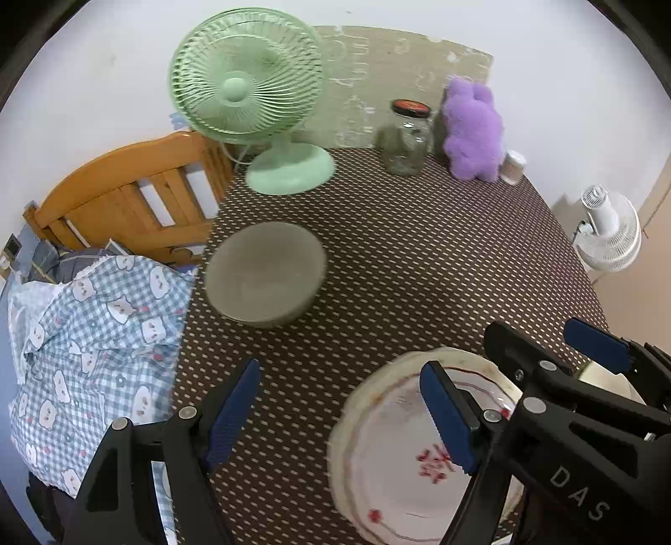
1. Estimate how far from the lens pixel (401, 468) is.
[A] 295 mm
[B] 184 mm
B
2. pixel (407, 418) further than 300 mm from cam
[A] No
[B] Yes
A
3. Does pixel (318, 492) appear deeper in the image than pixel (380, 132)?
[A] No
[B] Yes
A
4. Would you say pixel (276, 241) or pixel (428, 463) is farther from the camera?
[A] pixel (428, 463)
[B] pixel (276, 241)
B
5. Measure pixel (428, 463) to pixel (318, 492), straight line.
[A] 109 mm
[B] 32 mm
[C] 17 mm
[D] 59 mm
A
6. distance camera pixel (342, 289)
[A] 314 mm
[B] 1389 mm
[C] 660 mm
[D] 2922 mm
A
